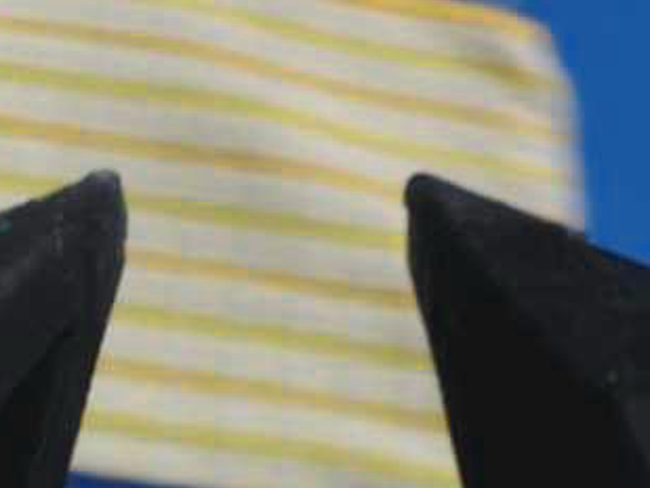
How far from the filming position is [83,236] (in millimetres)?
140

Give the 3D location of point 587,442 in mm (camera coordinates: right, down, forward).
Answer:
(20, 15, 104)

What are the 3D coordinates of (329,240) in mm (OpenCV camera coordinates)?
(1, -1, 310)

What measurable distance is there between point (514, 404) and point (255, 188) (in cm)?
18.8

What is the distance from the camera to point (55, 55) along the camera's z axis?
1.003 feet

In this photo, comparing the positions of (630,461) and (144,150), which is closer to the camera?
(630,461)

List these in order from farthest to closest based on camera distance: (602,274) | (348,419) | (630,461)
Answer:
(348,419) → (602,274) → (630,461)

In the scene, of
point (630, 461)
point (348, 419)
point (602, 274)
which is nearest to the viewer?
point (630, 461)

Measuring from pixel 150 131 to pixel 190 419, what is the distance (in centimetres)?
6.6

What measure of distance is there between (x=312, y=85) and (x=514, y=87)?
54mm

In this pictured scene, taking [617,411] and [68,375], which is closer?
[617,411]

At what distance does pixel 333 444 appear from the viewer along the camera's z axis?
0.979ft

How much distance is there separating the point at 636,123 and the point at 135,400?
151mm

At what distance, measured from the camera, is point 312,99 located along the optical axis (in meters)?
0.320

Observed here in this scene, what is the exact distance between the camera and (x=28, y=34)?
0.306 metres

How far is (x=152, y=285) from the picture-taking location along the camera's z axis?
0.969ft

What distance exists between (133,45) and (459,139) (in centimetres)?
8.3

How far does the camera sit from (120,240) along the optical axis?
165 mm

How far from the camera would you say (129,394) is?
0.946 feet

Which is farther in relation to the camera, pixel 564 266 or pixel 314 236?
pixel 314 236

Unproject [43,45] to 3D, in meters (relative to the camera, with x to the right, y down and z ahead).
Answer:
(-0.065, -0.046, 0.306)

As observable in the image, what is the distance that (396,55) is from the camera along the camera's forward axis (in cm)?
33.0

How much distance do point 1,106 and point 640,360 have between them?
0.223m
